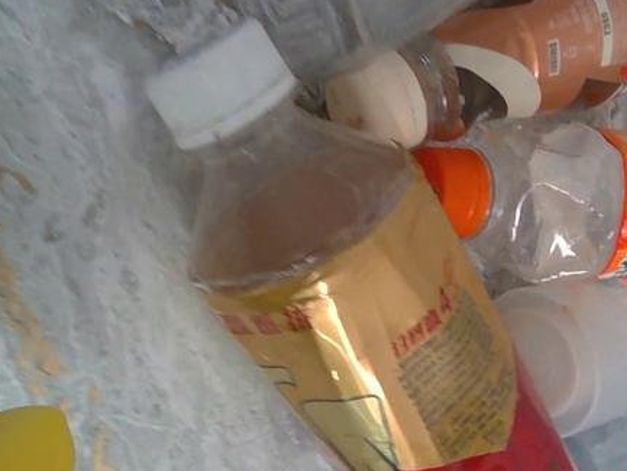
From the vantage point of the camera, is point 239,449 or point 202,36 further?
point 239,449

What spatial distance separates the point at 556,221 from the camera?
19.3cm

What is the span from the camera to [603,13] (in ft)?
0.55

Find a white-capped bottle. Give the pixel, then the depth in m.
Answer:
[352, 326], 0.125 m

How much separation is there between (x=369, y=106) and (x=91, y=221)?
0.08 metres

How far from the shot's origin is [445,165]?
0.580ft

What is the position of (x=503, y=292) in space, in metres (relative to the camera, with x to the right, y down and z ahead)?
(0.077, 0.023, 0.226)

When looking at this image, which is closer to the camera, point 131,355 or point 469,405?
point 469,405

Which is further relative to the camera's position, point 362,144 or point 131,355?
point 131,355

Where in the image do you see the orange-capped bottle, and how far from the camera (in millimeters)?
(569, 203), 192 millimeters

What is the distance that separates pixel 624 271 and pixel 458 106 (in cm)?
9.8

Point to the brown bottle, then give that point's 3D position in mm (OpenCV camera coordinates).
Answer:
[598,15], at (87, -67, 167)

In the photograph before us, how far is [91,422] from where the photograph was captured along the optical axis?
16.2 centimetres

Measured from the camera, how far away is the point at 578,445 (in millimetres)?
228

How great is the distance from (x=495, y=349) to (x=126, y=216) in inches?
4.17

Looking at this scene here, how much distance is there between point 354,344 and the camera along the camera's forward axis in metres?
0.13

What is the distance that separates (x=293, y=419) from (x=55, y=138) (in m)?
0.12

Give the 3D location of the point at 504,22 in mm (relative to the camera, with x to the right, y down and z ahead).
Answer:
(57, -64, 165)

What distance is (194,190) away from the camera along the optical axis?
16.6cm

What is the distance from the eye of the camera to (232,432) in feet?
0.61
